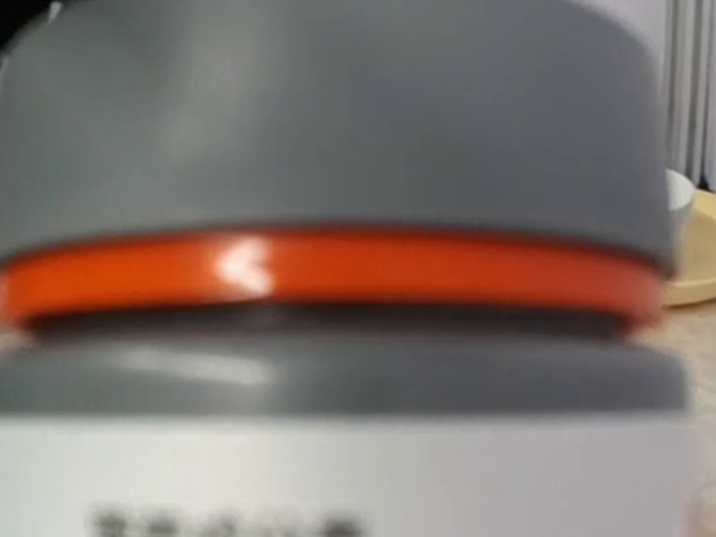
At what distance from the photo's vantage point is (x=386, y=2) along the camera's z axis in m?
0.047

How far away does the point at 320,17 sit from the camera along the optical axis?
0.046 meters

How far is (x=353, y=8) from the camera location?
0.046 meters

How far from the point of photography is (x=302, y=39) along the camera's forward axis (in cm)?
4.6

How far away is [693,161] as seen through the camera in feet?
2.834

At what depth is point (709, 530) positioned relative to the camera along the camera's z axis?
16.54 inches
